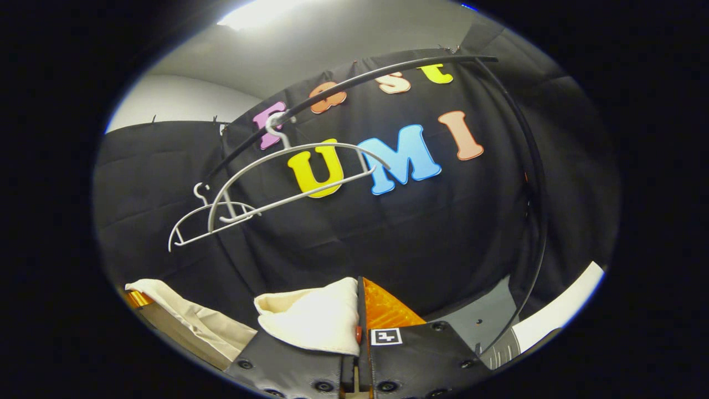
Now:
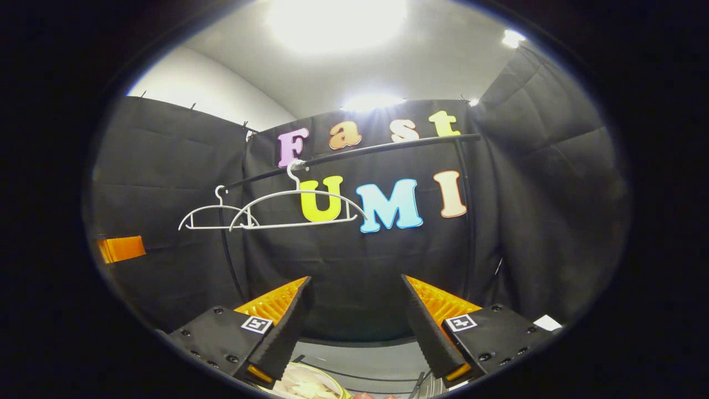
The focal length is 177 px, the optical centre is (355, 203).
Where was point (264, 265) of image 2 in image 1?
[278, 263]
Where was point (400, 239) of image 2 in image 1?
[420, 194]
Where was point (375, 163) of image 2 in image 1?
[369, 116]
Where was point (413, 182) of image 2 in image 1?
[418, 127]
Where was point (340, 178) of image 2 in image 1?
[333, 141]
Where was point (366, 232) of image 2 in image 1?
[380, 194]
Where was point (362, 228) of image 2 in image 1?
[374, 190]
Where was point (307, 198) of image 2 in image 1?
[302, 169]
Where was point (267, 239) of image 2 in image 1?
[272, 231]
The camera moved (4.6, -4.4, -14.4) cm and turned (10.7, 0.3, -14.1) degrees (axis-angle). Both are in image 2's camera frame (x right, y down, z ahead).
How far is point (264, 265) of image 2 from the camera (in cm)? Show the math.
In image 1: (278, 263)
Lens distortion: too large to triangulate
Estimated depth ≈ 104.3 cm
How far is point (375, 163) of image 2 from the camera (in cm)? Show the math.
In image 1: (369, 116)
Lens distortion: too large to triangulate
Estimated depth ≈ 101.8 cm
